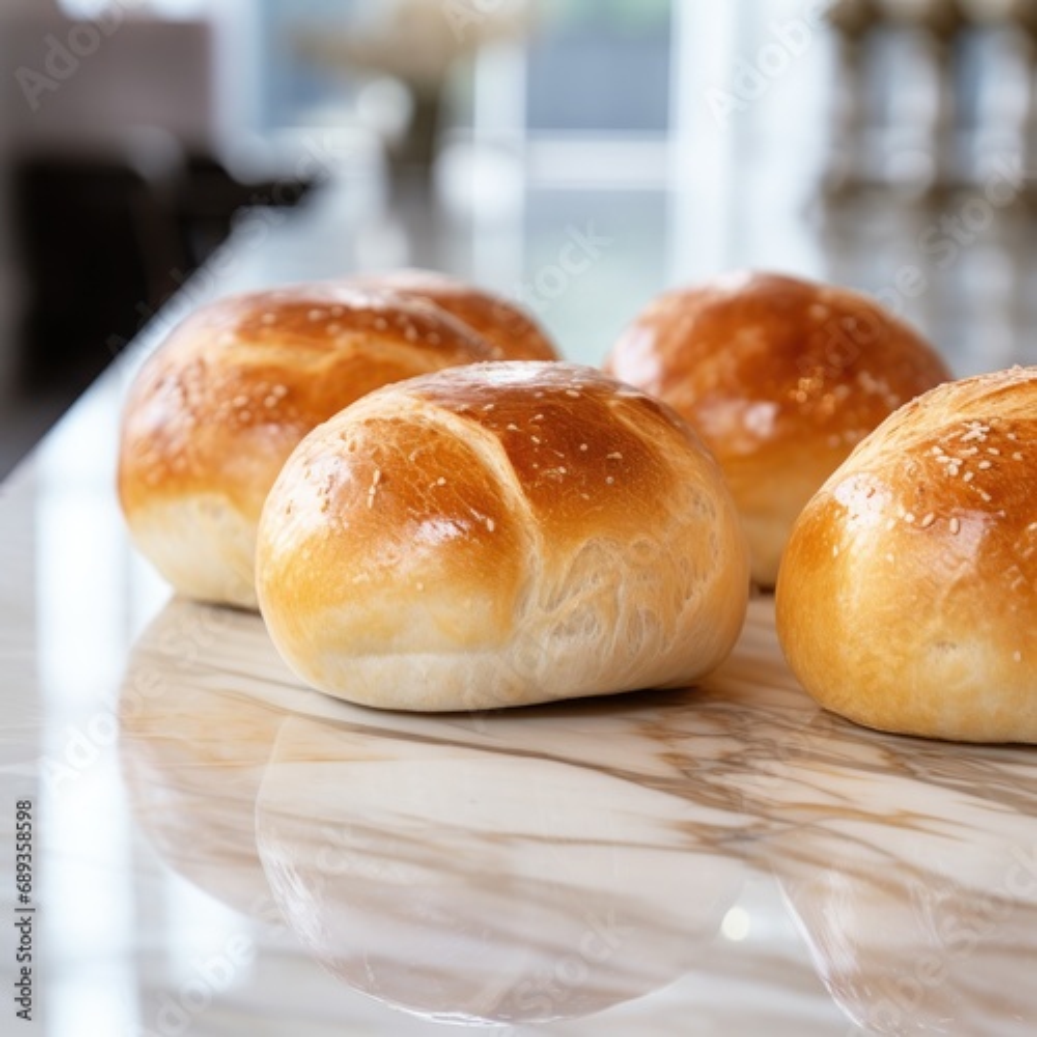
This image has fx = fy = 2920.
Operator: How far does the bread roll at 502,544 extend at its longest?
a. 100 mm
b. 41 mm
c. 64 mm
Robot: a
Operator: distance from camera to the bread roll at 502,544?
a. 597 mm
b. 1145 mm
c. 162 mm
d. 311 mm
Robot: a
